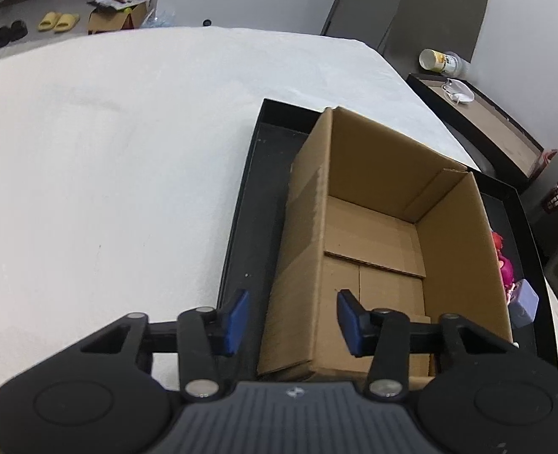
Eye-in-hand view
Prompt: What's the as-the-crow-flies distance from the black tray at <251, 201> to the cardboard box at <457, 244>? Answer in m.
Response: 0.192 meters

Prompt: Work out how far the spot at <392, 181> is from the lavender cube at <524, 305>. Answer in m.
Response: 0.210 meters

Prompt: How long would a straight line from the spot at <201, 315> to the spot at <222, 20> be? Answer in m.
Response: 1.574 meters

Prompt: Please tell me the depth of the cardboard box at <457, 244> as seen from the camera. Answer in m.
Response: 0.247 meters

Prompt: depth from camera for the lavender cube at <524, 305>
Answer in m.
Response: 0.259 meters

